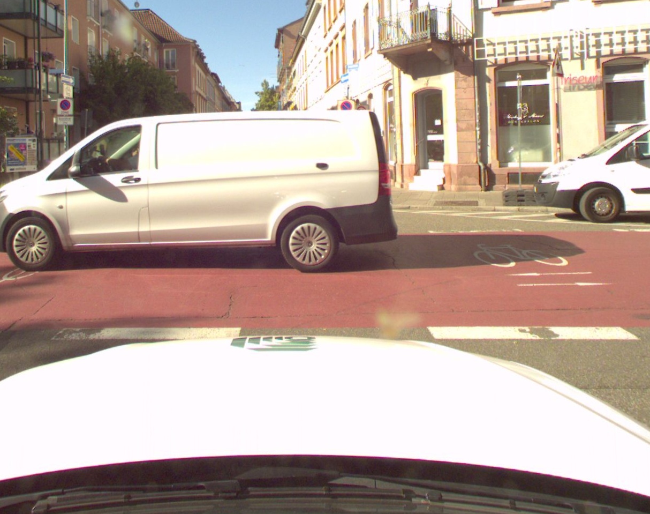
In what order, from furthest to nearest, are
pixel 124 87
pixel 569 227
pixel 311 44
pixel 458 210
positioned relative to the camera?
1. pixel 311 44
2. pixel 124 87
3. pixel 458 210
4. pixel 569 227

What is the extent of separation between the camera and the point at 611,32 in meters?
13.5

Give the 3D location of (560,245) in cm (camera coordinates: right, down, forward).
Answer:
(307, -21, 743)

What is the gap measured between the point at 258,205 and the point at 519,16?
38.0ft

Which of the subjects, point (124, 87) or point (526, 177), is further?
point (124, 87)

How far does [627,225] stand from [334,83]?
22.6 m

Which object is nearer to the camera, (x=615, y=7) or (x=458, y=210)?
(x=458, y=210)

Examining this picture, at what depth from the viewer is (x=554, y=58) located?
1188cm

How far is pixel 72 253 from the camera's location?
6196mm

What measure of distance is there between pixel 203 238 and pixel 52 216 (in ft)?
6.30

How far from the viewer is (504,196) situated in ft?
41.3

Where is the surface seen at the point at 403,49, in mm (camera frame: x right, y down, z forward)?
(2317, -5959, 14700)

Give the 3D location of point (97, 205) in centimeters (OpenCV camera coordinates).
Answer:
(-280, -60, 611)

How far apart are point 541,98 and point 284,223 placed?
54.7 ft

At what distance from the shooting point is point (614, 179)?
31.4ft

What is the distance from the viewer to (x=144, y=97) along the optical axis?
26.2 meters

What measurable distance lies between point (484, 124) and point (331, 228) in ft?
34.0

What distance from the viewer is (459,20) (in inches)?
561

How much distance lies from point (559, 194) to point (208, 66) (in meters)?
65.3

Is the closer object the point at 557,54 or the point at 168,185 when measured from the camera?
the point at 168,185

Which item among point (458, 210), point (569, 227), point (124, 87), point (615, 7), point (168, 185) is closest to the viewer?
point (168, 185)

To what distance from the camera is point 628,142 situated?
372 inches

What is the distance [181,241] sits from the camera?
6259 mm
